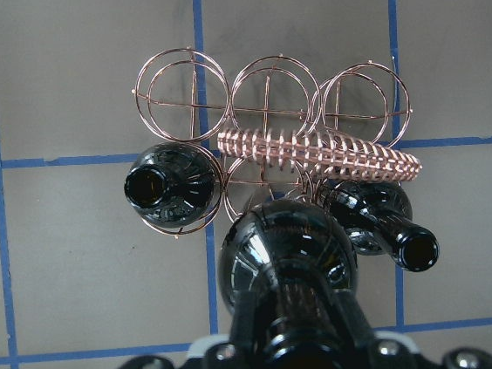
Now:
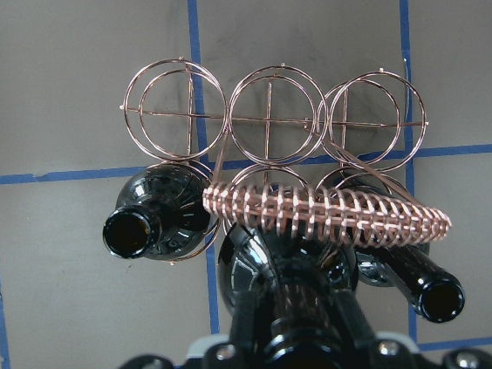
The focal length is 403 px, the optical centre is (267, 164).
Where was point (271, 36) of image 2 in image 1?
[270, 33]
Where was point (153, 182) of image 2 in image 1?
[161, 157]
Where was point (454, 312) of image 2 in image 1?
[430, 262]
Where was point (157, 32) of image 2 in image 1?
[164, 28]
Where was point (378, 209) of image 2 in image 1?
[361, 151]
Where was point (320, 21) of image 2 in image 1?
[315, 20]
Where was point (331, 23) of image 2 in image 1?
[325, 23]
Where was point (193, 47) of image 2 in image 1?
[197, 42]
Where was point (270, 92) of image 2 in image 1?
[268, 85]
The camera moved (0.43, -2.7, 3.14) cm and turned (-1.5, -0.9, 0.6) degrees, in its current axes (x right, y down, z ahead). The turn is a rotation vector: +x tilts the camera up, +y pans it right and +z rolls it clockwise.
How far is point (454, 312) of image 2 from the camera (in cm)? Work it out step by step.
Match in image 1: (430, 262)
Lens distortion: small
Corrected for the turn = (430, 262) rotated by (1.5, 0.9, -0.6) degrees = (437, 250)
Parallax in y = 250 − 312 = -62 px
Pixels from centre = 250 − 164 = 86 px
Depth = (focal length × move down − pixels from centre × move ahead) / parallax = (403 × (-2.7) − 86 × 3.14) / (-62) = (-1088.1 − 270.04) / (-62) = -1358.14 / (-62) = 21.9 cm
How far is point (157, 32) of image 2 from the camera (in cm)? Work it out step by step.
Match in image 1: (164, 28)
Lens distortion: small
Corrected for the turn = (164, 28) rotated by (1.5, 0.9, -0.6) degrees = (168, 18)
Parallax in y = 18 − 32 = -14 px
Pixels from centre = 18 − 164 = -146 px
Depth = (focal length × move down − pixels from centre × move ahead) / parallax = (403 × (-2.7) − (-146) × 3.14) / (-14) = (-1088.1 − (-458.44)) / (-14) = -629.66 / (-14) = 45.0 cm
